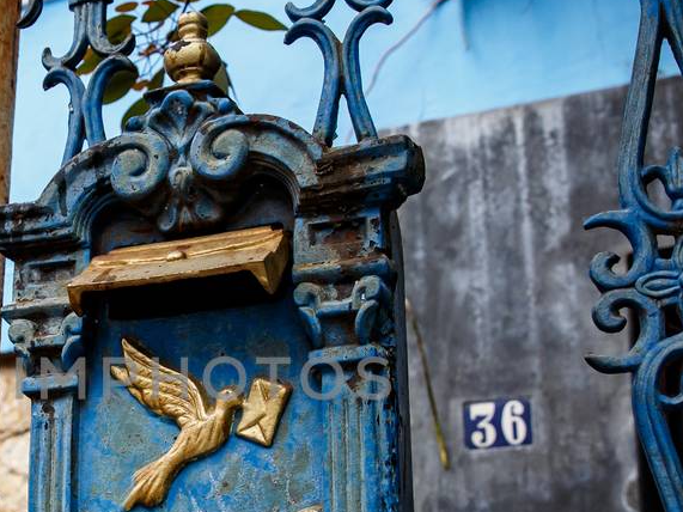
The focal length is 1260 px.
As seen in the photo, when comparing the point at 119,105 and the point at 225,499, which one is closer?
the point at 225,499

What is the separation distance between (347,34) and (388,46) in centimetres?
217

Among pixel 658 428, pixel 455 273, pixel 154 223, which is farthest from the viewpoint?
pixel 455 273

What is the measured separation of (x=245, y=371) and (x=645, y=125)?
59 cm

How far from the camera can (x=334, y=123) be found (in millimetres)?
1743

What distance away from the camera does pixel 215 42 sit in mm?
3967

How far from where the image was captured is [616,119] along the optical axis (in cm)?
361

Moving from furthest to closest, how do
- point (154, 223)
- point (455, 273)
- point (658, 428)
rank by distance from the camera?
point (455, 273) > point (154, 223) > point (658, 428)

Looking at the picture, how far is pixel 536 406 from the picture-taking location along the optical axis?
11.2ft

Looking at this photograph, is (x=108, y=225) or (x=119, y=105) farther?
(x=119, y=105)

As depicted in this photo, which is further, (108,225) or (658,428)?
(108,225)

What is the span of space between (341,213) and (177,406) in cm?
34

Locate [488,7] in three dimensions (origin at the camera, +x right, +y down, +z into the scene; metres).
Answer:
(0.40, -0.71, 3.85)

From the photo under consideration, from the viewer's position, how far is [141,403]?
176 centimetres

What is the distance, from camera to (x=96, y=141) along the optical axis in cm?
186

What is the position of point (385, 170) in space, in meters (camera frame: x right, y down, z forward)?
(0.05, -0.11, 1.68)

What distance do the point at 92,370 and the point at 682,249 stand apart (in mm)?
794

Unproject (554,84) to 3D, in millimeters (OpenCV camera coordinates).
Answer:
(572, -468, 3728)

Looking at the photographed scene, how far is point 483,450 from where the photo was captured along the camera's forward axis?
11.2 feet

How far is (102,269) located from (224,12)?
89 centimetres

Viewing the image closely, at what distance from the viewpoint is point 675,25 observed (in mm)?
1719

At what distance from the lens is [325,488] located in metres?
1.65

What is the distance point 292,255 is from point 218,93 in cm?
28
